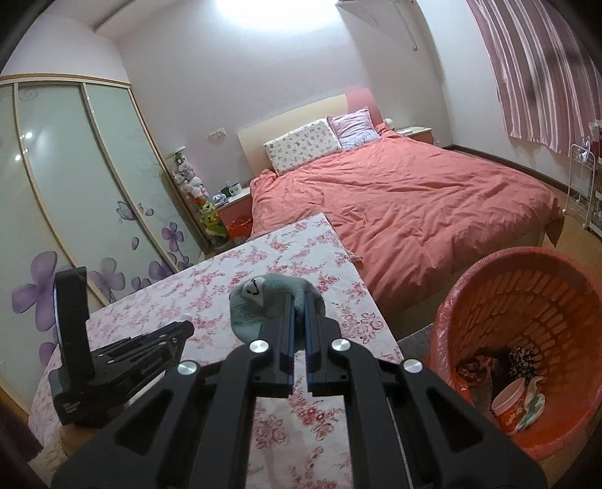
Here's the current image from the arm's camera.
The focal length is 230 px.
how far is it the spot at pixel (206, 254) to the spot at pixel (437, 254)
a) 7.60 m b) 5.17 m c) 2.40 m d) 3.52 m
c) 2.40 m
Can you tell if the spot at pixel (138, 178) is more than 3 m away from the camera?
a) Yes b) No
b) No
Range to the spot at pixel (105, 260)?
a) 1.08 m b) 0.55 m
a) 1.08 m
